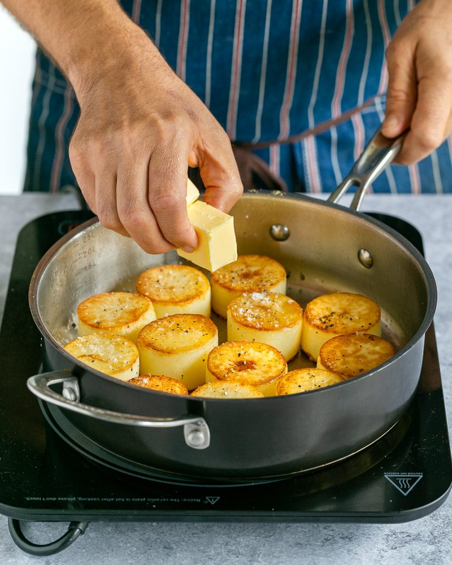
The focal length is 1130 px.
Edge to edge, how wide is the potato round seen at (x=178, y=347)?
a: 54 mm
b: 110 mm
a
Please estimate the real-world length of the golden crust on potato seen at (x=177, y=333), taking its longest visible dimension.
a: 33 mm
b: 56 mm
b
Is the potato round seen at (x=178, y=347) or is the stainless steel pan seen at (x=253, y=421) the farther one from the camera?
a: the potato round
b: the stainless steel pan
a
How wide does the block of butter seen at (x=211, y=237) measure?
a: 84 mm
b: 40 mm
b
